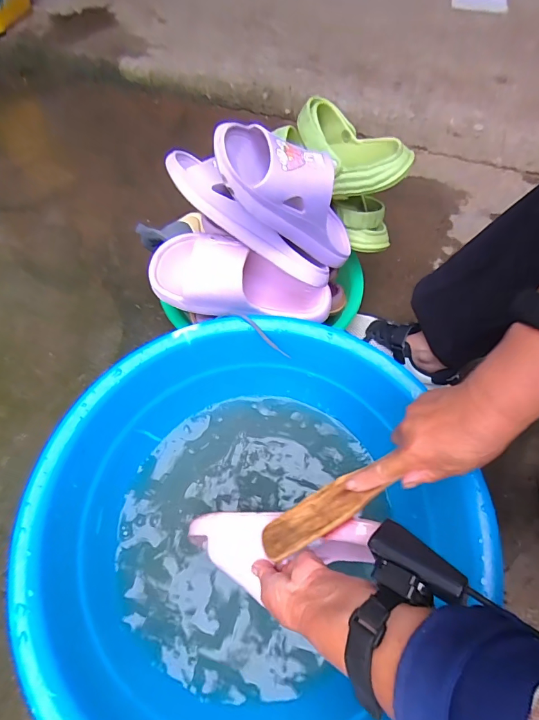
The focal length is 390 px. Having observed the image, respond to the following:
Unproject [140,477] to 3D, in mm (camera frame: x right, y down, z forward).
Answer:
(-173, 158, 522)

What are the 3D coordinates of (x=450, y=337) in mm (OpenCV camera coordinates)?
(240, -29, 516)

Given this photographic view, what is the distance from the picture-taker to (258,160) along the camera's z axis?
428 mm

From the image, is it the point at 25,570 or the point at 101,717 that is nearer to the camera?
the point at 101,717

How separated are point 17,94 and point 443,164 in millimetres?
1176

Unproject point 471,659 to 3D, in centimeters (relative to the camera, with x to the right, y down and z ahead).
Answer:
(11.0, 16.4, 21.3)

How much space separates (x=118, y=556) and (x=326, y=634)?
0.968 feet

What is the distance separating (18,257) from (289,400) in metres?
0.628

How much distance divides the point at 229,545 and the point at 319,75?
1070 millimetres

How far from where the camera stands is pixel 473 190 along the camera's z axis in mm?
880

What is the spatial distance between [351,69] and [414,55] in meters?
0.196

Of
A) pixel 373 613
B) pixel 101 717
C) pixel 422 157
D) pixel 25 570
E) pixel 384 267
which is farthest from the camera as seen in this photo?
pixel 422 157

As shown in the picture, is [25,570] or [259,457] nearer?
[25,570]

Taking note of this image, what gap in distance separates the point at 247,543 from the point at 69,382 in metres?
0.414

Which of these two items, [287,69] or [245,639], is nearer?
[245,639]

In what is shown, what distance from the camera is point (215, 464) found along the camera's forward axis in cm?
53.4

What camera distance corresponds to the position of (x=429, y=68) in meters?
1.002

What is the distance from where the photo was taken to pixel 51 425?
0.603 m

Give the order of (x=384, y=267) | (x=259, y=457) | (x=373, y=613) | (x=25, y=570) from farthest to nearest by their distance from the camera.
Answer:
(x=384, y=267) > (x=259, y=457) > (x=25, y=570) > (x=373, y=613)

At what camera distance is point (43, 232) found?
0.812 meters

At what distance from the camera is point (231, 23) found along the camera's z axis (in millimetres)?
1103

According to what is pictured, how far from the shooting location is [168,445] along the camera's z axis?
547 millimetres

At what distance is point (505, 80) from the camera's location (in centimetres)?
100.0
